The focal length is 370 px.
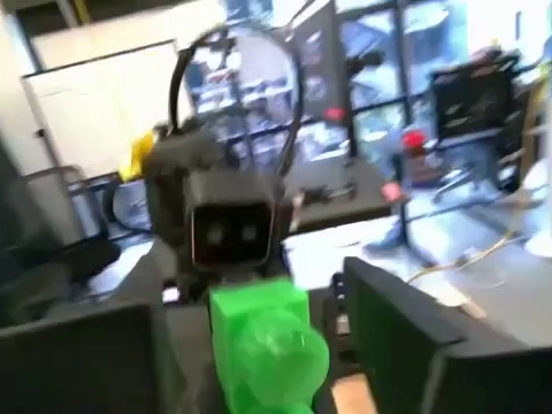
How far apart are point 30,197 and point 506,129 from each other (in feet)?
9.52

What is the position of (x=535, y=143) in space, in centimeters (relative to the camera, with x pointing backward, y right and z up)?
(-256.2, 174.2, 43.0)

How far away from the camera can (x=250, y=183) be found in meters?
0.20

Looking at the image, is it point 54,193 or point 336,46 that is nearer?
point 336,46

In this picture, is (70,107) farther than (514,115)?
Yes

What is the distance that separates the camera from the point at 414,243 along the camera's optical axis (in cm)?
270.6

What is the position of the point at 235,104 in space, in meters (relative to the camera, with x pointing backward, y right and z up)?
(-3.173, -0.350, 0.876)

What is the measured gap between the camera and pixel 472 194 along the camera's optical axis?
321.9 cm

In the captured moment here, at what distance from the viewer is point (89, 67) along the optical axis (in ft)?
9.20

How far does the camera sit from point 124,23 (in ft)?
10.01

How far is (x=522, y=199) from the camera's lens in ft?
9.74

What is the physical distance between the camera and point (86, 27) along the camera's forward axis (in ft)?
9.88

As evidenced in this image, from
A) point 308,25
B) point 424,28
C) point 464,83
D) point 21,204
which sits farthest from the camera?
point 424,28

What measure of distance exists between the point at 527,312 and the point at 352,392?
1703 millimetres

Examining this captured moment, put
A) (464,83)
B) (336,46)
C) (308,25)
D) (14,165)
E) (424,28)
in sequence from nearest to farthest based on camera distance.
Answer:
(336,46) < (308,25) < (464,83) < (14,165) < (424,28)

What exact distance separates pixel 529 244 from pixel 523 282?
423 mm

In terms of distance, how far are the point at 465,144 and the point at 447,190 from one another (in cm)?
124.6

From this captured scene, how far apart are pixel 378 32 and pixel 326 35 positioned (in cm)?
268.3

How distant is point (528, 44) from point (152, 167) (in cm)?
403.4

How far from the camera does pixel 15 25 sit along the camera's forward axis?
2.88 metres

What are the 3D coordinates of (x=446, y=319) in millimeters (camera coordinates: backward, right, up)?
(-75, 34, -22)

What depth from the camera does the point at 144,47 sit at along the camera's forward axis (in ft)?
9.29
